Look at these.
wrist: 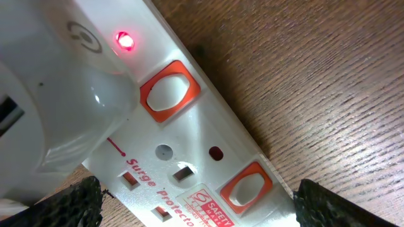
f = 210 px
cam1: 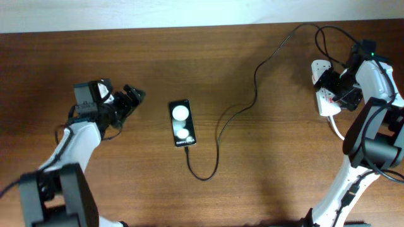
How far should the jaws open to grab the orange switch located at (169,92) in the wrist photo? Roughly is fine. 0.02m
